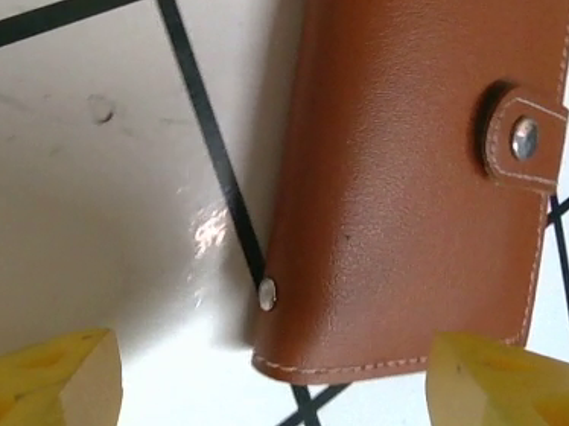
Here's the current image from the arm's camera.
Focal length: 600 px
In the pointing direction, the distance still to close between the jaws and the card holder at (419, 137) is 4.4 centimetres.
Compared with the jaws, the card holder is off to the right.
